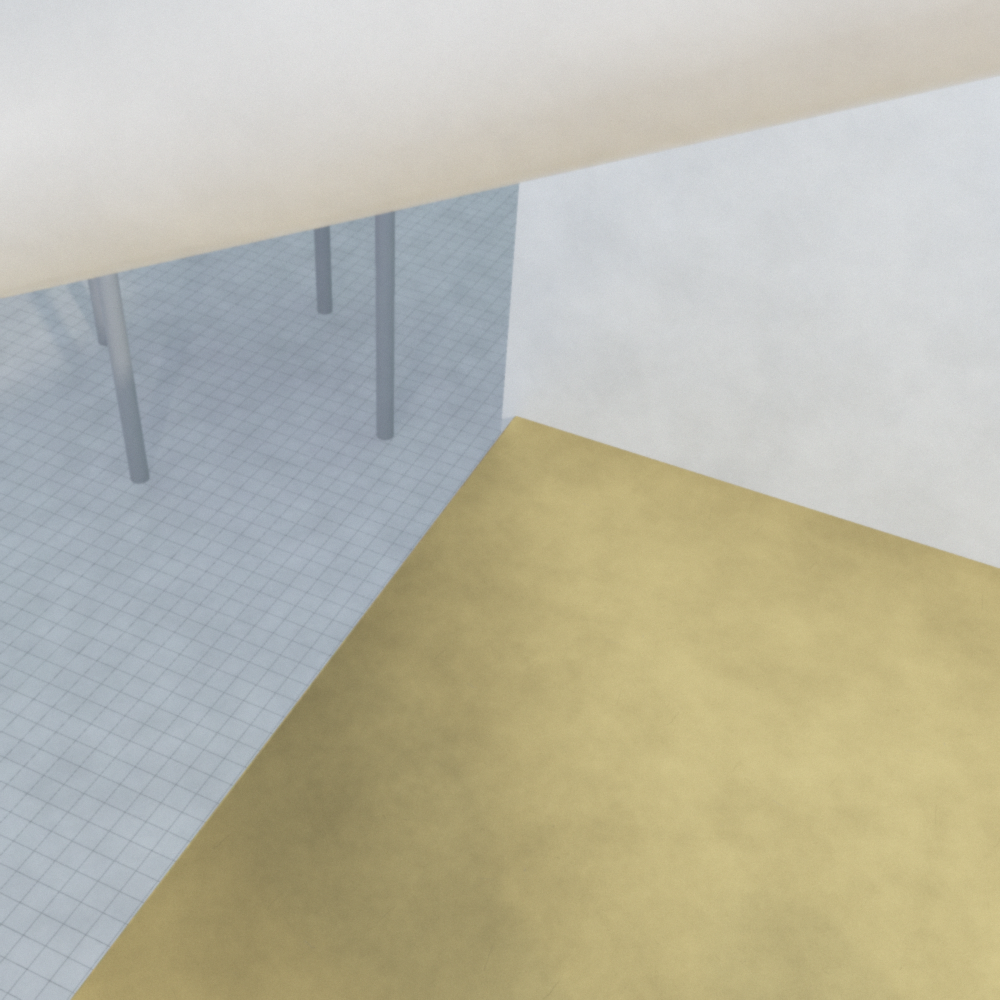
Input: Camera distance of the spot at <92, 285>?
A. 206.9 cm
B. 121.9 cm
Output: A
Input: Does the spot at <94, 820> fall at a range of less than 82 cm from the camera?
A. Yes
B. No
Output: B
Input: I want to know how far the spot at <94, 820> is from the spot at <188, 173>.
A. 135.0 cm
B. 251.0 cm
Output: A
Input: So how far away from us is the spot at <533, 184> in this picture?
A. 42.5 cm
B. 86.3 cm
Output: B
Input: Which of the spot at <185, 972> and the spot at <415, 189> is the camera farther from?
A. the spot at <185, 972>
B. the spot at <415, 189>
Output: A
